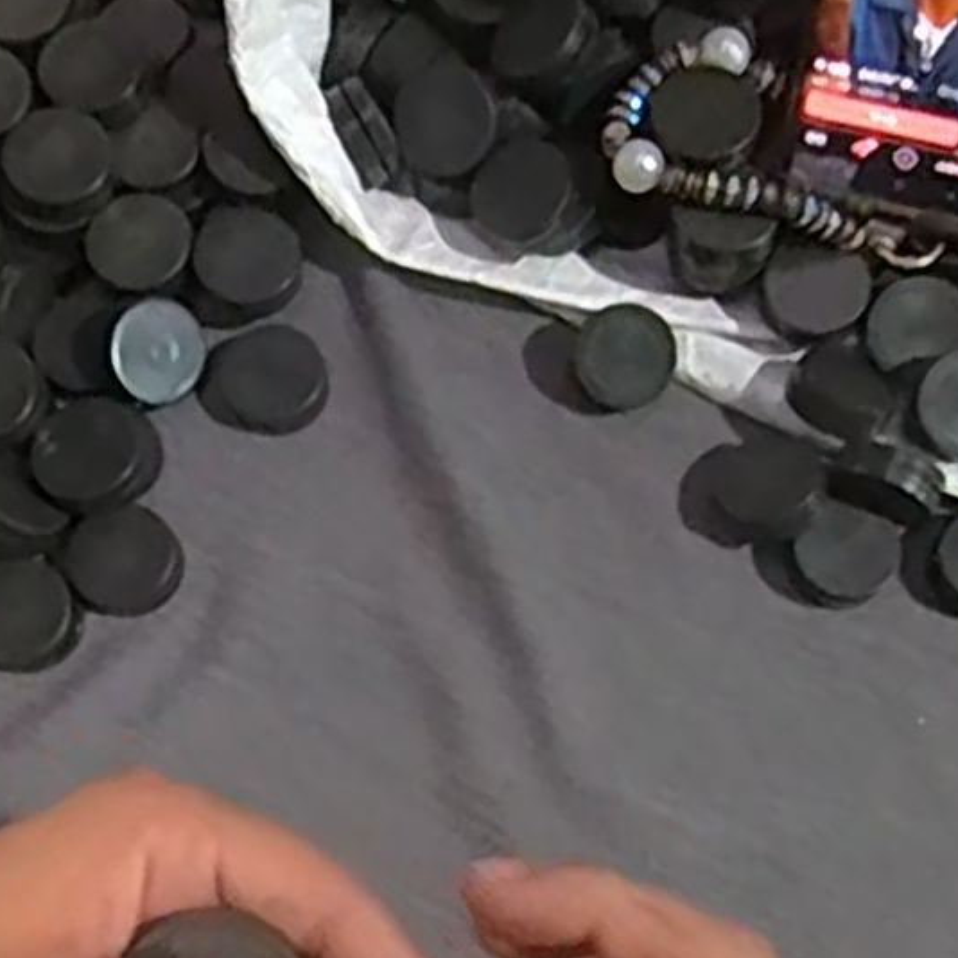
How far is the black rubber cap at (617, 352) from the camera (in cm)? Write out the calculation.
Opposite edges: (623, 304), (623, 413)
True size ≈ 3.5 cm
Size in pixels = 413 − 304 = 109 px
Focal length ≈ 1300 px
Depth = focal length × true size ÷ size in pixels = 1300 × 3.5 ÷ 109 = 41.7 cm
